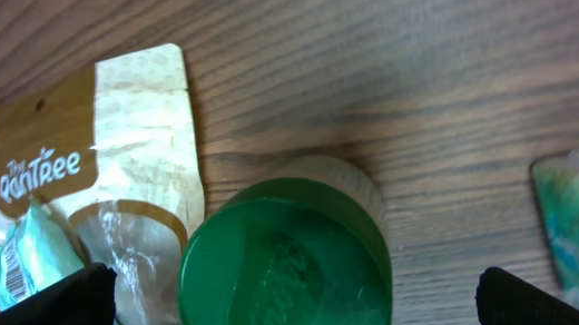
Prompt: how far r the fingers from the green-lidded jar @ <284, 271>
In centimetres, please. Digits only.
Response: 1.1

